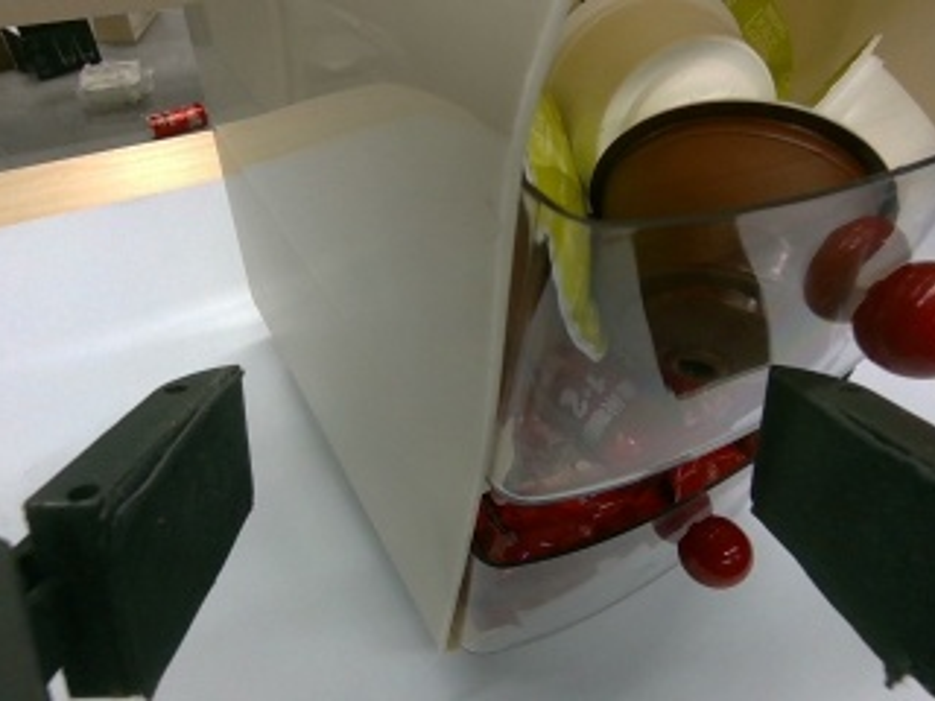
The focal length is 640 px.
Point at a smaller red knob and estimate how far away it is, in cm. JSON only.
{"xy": [714, 553], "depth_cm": 15.0}
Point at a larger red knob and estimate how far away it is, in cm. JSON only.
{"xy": [927, 316], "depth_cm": 8.9}
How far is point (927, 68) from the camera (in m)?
0.128
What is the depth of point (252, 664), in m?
0.184
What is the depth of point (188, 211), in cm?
32.6
